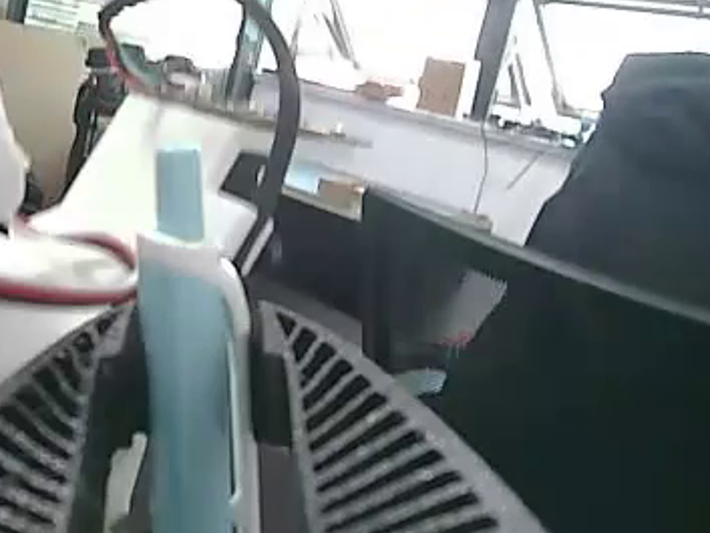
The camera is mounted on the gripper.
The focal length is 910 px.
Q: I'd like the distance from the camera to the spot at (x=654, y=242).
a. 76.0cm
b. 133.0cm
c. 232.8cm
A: a. 76.0cm
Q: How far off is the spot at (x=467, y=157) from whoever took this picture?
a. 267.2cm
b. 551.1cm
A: a. 267.2cm
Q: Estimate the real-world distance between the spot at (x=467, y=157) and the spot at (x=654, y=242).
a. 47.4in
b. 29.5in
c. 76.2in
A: c. 76.2in
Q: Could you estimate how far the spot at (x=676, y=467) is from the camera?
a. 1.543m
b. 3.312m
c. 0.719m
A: c. 0.719m
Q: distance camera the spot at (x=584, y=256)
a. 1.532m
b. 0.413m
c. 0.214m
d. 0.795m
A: d. 0.795m
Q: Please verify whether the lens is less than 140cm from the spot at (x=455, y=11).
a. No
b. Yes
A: a. No
